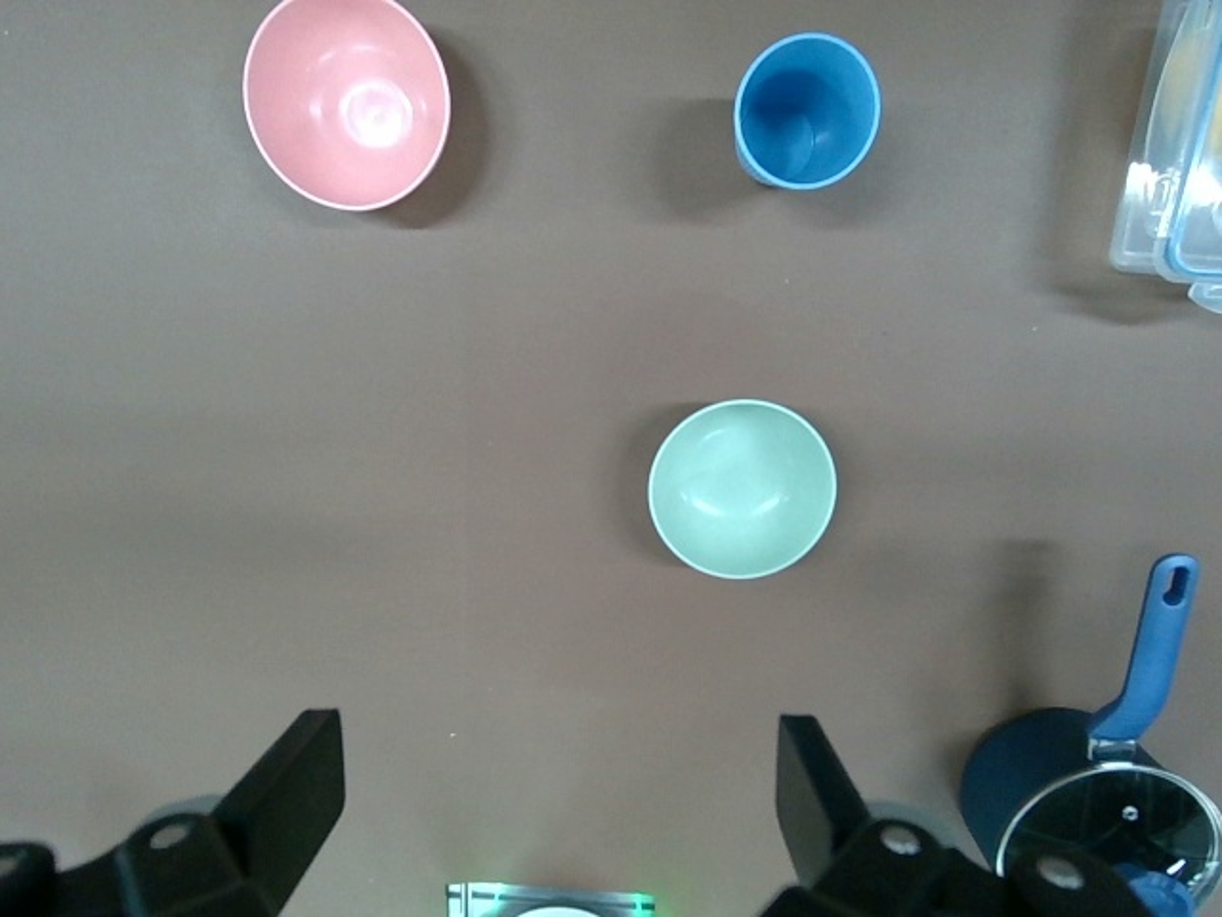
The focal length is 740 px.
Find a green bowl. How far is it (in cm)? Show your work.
Position in the image: (739, 490)
Edges: (648, 490), (837, 490)
Span in pixels = 837 - 648 = 189 px
Physical span ≈ 13.8 cm
Depth = focal length · physical span / span in pixels = 740 · 13.8 / 189 = 54.0 cm
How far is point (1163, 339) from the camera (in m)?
0.546
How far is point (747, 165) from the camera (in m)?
0.453
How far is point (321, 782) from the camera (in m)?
0.140
